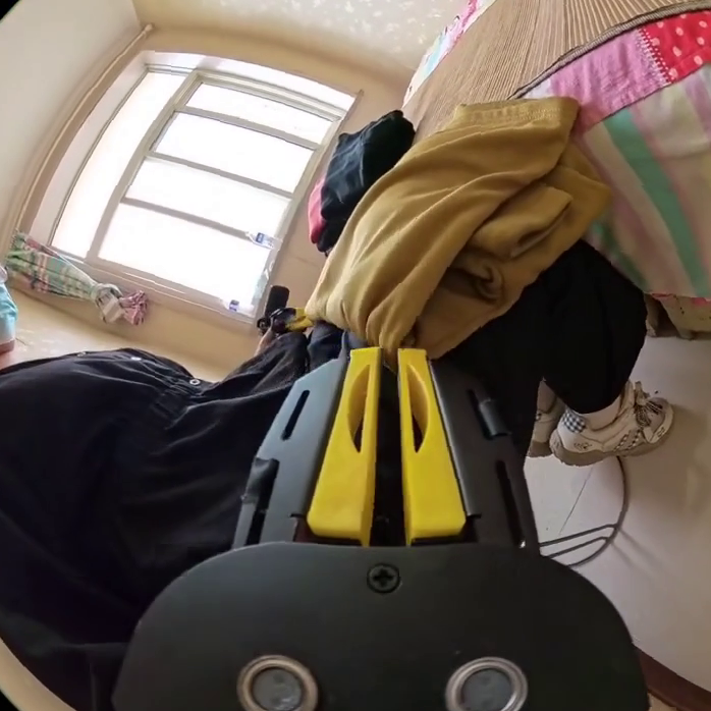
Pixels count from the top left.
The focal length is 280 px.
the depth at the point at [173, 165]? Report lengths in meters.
1.606 m
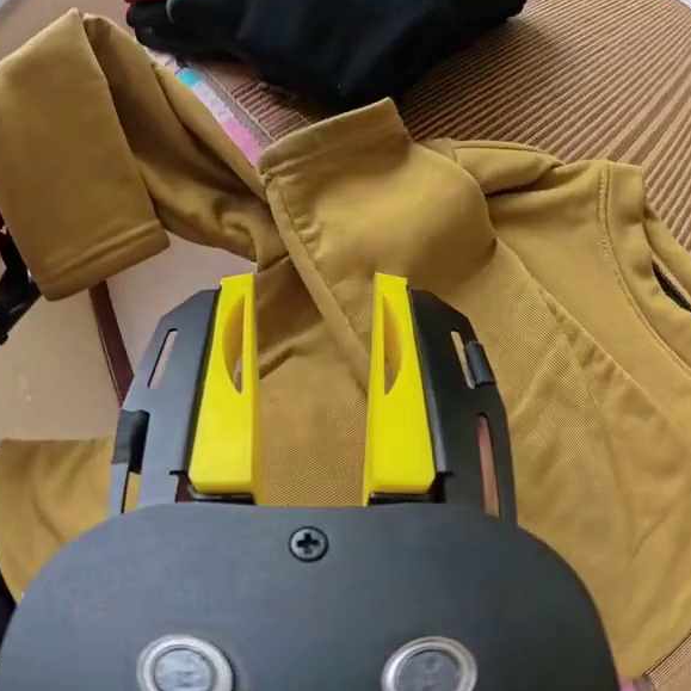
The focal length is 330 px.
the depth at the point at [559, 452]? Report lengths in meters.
0.178 m
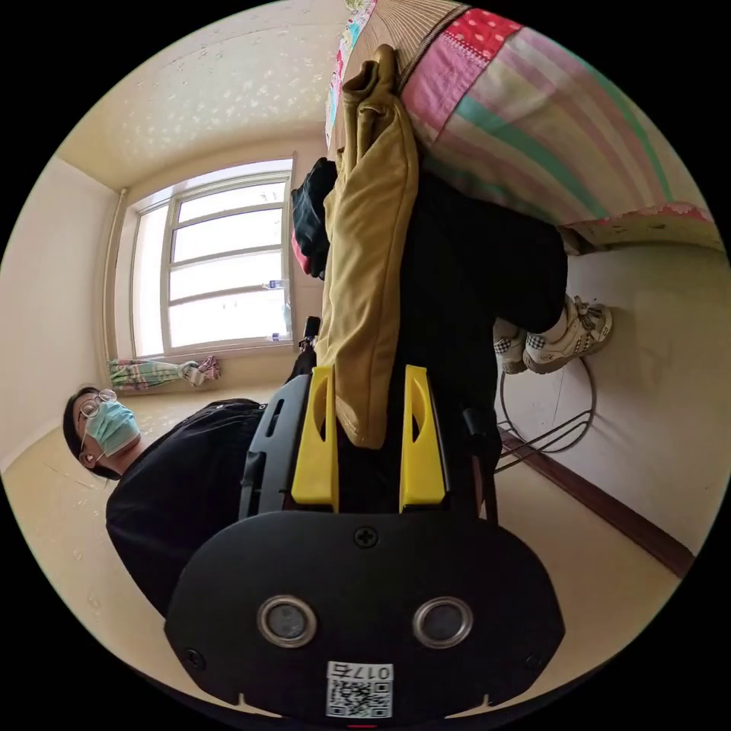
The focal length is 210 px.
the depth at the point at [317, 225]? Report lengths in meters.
0.608 m
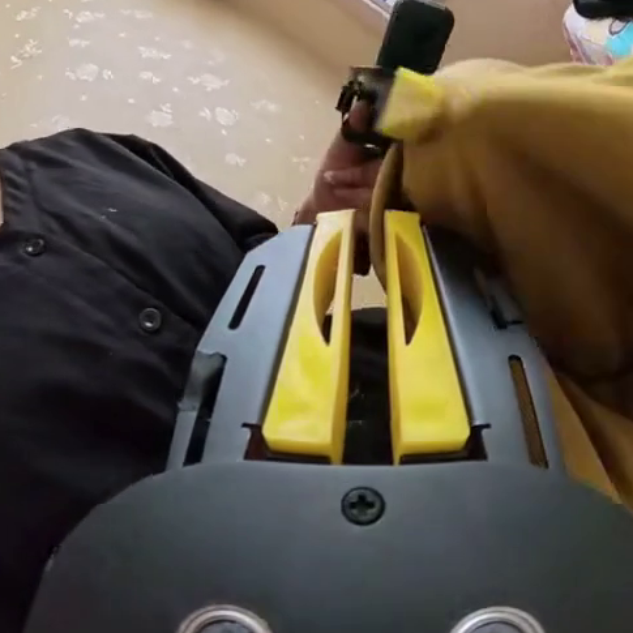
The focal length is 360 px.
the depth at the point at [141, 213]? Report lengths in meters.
0.229 m
